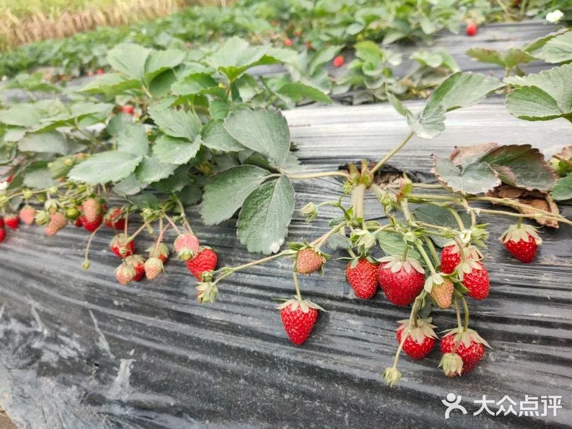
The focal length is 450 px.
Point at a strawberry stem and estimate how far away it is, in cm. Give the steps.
Location: (392, 153)
Edges: (371, 172), (413, 132)
Apparent size = √((413 − 371)² + (172 − 132)²) = 58 px
Physical size ≈ 4.9 cm
Depth = focal length × physical size / apparent size = 450 × 4.9 / 58 = 38.0 cm
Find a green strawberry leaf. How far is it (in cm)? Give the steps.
Location: (447, 102)
Edges: (407, 122), (496, 78)
Apparent size = √((496 − 407)² + (122 − 78)²) = 99 px
Physical size ≈ 7.7 cm
Depth = focal length × physical size / apparent size = 450 × 7.7 / 99 = 35.0 cm
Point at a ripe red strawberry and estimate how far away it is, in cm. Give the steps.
Location: (400, 279)
Edges: (386, 256), (413, 299)
Apparent size = √((413 − 386)² + (299 − 256)²) = 51 px
Physical size ≈ 3.3 cm
Depth = focal length × physical size / apparent size = 450 × 3.3 / 51 = 29.1 cm
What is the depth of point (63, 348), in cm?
49.9
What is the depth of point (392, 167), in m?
0.428
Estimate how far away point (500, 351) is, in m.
0.305
